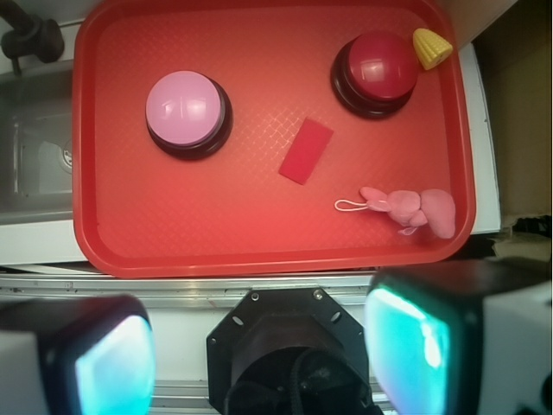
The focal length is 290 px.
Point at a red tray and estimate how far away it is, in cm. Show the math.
Pixel: (112, 251)
Edge pixels: (73, 139), (468, 139)
Size in the image = 468 - 73 = 395 px
Physical size ≈ 41.4 cm
Depth = focal length × physical size / size in the image = 290 × 41.4 / 395 = 30.4 cm
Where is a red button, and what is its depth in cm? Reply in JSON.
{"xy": [376, 69], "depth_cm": 26.5}
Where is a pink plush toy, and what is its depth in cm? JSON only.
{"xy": [410, 209], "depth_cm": 26.5}
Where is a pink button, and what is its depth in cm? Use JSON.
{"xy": [185, 109], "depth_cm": 26.5}
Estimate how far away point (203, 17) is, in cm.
30.3
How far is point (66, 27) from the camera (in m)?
0.301
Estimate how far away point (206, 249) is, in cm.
29.2
